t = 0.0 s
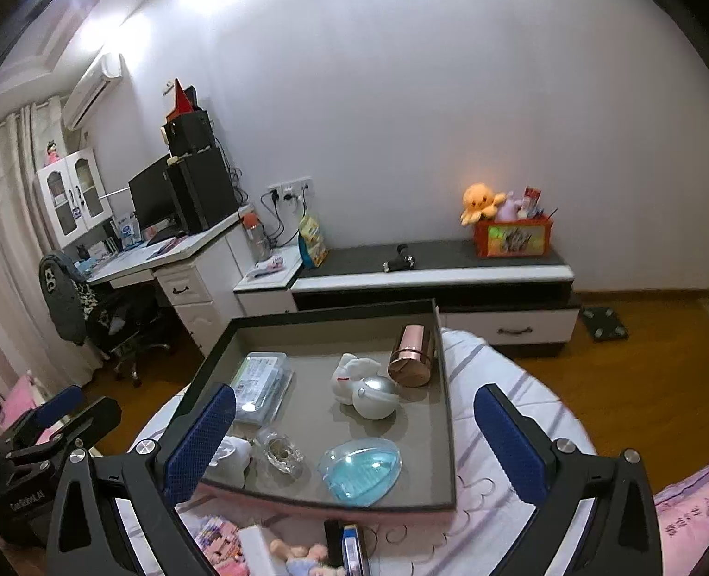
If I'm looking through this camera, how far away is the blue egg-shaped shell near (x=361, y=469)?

210 mm

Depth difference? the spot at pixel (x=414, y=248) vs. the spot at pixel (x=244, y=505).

1079 mm

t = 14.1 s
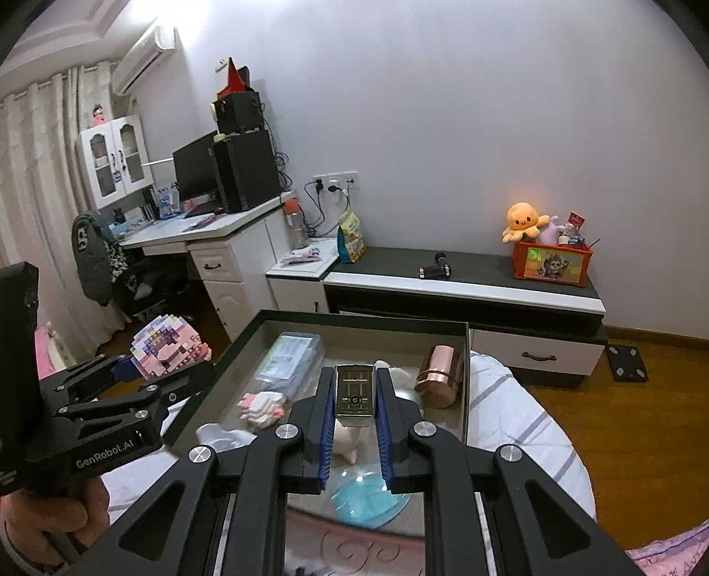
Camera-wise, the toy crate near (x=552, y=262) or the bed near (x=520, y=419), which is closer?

The bed

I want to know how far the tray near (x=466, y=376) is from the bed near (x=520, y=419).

83 mm

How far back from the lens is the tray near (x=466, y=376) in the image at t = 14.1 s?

248 mm

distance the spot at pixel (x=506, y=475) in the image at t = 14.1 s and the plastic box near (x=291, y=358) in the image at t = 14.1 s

296 mm

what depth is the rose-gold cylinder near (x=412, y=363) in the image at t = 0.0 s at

271 mm

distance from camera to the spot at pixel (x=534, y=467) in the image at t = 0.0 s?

56 mm

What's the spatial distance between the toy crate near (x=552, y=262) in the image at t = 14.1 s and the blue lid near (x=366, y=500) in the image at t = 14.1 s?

1087 mm

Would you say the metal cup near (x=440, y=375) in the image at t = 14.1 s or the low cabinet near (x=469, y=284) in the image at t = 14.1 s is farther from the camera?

The low cabinet

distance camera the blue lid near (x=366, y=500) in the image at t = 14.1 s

191 mm

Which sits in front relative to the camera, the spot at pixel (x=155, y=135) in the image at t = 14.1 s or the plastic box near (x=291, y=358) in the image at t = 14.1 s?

The plastic box near (x=291, y=358) in the image at t = 14.1 s

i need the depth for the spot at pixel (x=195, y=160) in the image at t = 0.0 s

1060 mm

